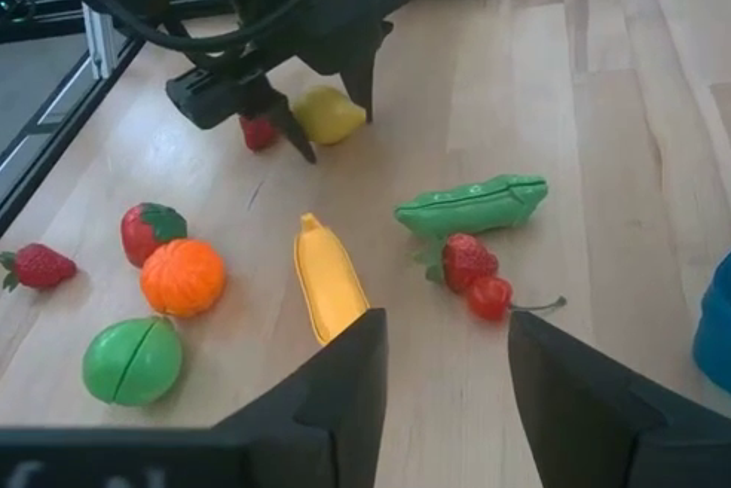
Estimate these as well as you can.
- the green pea pod at column 468, row 209 axial distance ahead of gripper: 0.192 m
- claw alignment to the green fruit at column 135, row 353: left by 0.155 m / down by 0.080 m
- fingertips to the yellow banana at column 336, row 302: 0.164 m
- the green fruit at column 135, row 353 forward separation from the jaw tips along the gripper's pointing direction: 0.131 m
- the green pea pod at column 468, row 209 left-right relation to gripper: right
